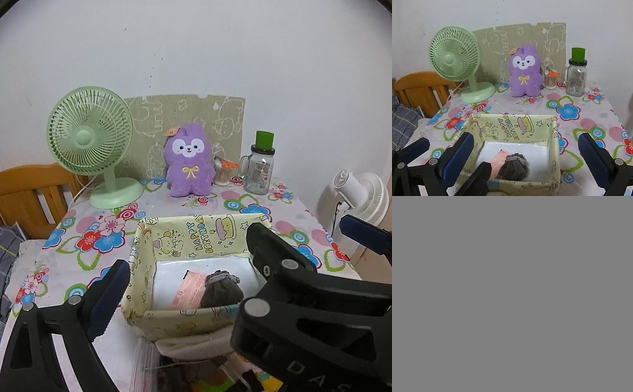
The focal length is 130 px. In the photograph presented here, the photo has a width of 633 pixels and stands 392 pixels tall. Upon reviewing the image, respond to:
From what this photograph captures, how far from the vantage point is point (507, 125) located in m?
0.292

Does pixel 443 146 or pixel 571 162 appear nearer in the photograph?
pixel 571 162

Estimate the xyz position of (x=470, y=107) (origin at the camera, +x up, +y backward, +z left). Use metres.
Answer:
(-0.040, -0.519, 0.172)

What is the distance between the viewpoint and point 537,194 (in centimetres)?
15.9

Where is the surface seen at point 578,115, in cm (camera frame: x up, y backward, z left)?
(-5.8, -38.4, -21.4)

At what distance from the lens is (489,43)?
59.0 cm

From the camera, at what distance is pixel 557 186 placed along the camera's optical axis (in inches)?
5.46

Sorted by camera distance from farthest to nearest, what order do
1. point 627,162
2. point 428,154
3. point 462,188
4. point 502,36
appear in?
1. point 502,36
2. point 428,154
3. point 627,162
4. point 462,188

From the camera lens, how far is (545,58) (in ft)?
1.882

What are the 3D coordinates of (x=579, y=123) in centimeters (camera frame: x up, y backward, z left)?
(-7.7, -35.5, -20.3)

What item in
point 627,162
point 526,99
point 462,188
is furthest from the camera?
point 526,99

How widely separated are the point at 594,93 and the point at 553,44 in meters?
0.283

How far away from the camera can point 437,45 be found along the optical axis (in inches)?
15.55

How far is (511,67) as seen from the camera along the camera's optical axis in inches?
21.23

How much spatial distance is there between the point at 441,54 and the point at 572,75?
489 millimetres

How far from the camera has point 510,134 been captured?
30.3 cm

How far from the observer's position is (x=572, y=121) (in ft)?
1.206

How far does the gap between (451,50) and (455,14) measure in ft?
1.034

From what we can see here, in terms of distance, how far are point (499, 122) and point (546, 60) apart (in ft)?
1.344

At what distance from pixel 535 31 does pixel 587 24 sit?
0.807 ft

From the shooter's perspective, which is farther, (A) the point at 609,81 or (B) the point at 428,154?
(A) the point at 609,81

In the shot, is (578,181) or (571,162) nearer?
(578,181)

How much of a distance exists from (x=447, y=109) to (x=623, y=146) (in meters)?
0.658
